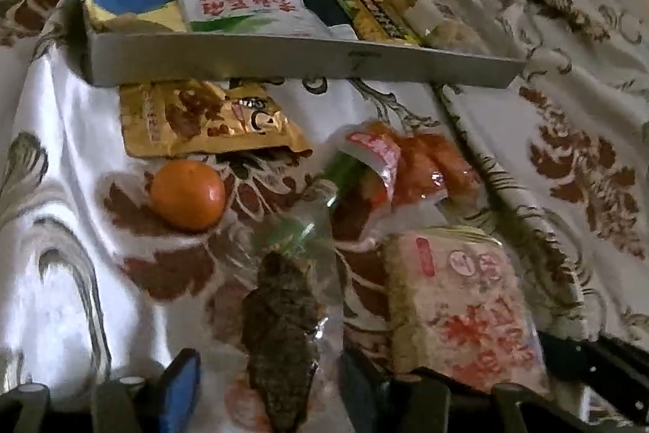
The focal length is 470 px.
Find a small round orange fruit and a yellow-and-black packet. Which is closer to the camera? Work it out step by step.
Small round orange fruit: pixel (188, 194), depth ≈ 20.1 cm
Yellow-and-black packet: pixel (381, 15), depth ≈ 34.3 cm
Compare the depths: 20.1 < 34.3
Closer to the camera: small round orange fruit
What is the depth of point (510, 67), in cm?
34.0
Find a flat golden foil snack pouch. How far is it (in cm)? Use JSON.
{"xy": [208, 119], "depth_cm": 24.3}
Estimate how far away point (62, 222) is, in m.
0.15
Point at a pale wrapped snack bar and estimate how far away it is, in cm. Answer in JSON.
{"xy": [428, 9], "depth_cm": 34.9}
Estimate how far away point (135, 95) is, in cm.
24.1
